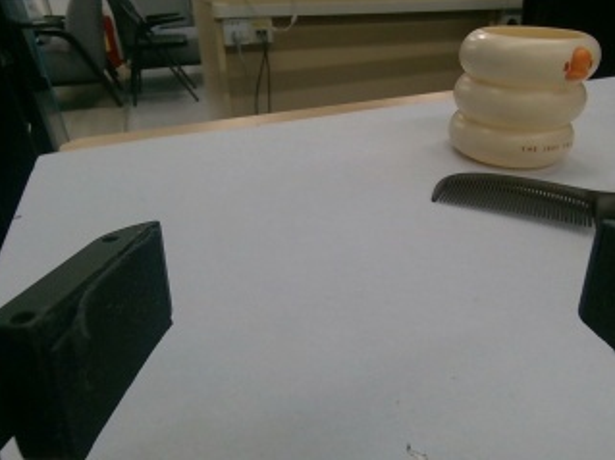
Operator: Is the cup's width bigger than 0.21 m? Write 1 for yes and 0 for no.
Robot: 0
